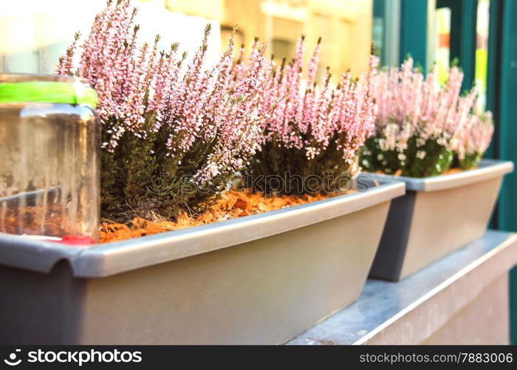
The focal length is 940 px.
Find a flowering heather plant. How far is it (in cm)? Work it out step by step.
Location: (311, 127)
Edges: (284, 192), (320, 40)
Size in the image = sqrt((320 - 284)^2 + (192 - 40)^2) = 156 px
True size ≈ 26.3 cm
Distance = focal length * true size / size in the image = 940 * 26.3 / 156 = 158.5 cm
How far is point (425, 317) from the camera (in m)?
1.64
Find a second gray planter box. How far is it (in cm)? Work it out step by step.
Location: (436, 217)
Edges: (370, 272), (512, 163)
Size in the image = sqrt((512 - 370)^2 + (272 - 163)^2) = 179 px
True size ≈ 35.0 cm
Distance = focal length * true size / size in the image = 940 * 35.0 / 179 = 183.8 cm
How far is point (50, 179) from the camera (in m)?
1.16
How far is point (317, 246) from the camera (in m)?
1.42
